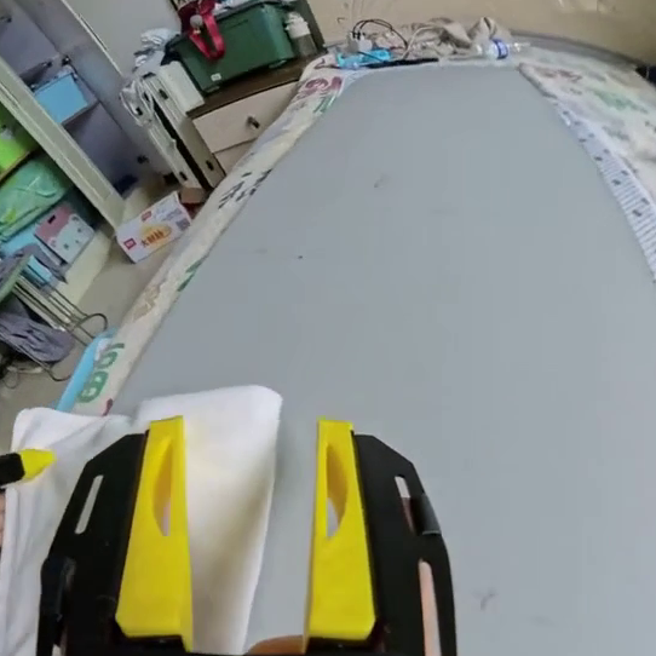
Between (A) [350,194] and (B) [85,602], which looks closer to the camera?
(B) [85,602]

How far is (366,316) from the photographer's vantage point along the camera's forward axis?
253mm

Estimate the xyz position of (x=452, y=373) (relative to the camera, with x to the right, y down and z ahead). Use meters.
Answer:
(0.075, 0.024, 0.203)

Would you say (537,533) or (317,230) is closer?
(537,533)

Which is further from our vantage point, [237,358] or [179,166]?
[179,166]

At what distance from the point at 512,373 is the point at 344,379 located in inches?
4.10

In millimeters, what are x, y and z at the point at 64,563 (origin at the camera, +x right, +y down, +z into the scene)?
(-56, 48, 46)

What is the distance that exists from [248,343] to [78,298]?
193.4 cm

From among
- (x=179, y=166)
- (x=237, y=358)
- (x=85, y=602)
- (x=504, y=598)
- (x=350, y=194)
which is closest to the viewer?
(x=85, y=602)

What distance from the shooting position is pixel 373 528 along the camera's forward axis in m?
0.07

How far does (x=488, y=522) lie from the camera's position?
13.9 centimetres

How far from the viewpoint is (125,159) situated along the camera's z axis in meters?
2.13

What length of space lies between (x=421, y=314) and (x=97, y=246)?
217.0 centimetres

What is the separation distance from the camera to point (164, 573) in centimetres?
5.1

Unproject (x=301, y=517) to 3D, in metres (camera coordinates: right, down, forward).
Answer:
(-0.011, 0.095, 0.156)

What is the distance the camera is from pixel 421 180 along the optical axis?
1.226 ft

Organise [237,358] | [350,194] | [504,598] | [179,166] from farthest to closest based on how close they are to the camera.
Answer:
[179,166]
[350,194]
[237,358]
[504,598]

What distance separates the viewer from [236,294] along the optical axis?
1.024 ft

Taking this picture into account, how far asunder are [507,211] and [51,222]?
7.213 feet

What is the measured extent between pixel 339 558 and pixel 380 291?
0.731 ft

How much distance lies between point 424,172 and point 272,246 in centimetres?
19.8

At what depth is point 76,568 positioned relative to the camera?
0.150 ft

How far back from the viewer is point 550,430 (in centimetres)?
16.3
